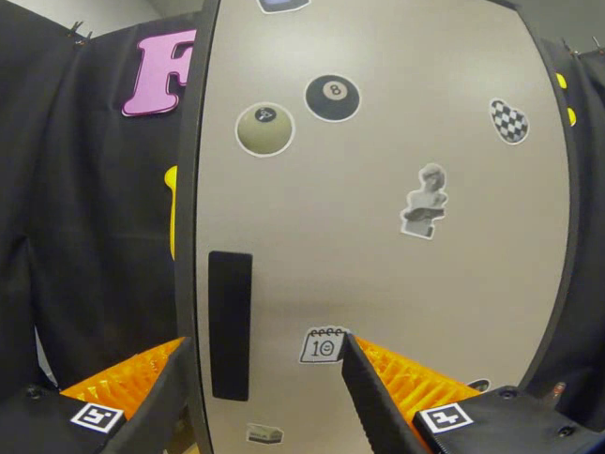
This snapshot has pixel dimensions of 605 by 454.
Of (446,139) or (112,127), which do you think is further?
(112,127)

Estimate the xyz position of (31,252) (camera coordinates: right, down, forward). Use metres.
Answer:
(-0.781, 0.093, 0.634)

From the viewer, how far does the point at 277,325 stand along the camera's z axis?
235 millimetres

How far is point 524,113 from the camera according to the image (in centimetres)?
21.8

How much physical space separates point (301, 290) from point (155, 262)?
21.60 inches

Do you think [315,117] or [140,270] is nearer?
[315,117]

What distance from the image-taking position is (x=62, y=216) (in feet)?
2.13

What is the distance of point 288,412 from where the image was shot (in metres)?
0.25

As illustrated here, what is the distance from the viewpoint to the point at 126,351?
2.138ft

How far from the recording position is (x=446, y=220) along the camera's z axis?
227 mm

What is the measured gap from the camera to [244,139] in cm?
22.4

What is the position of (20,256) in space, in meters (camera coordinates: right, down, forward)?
(-0.787, 0.102, 0.589)

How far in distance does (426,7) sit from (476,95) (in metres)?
0.12

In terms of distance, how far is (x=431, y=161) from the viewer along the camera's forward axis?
0.23m

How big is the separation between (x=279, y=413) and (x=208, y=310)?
5.57 inches

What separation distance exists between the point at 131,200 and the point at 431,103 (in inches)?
26.82

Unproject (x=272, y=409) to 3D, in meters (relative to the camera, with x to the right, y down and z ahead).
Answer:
(-0.025, 0.200, 0.245)

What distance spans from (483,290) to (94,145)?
2.917 feet

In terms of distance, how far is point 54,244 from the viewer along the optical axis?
2.121ft

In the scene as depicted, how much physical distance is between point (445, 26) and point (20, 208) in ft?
3.34
